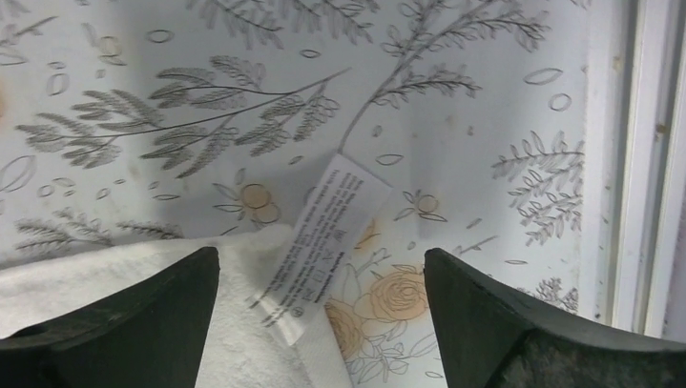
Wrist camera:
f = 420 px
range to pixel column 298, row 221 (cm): 15.7
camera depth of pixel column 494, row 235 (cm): 16.3
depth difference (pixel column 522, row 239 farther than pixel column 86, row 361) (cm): 9.9
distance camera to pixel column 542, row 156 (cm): 15.0
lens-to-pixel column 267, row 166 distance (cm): 14.7
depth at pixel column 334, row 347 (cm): 18.3
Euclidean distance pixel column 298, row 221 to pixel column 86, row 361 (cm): 9.7
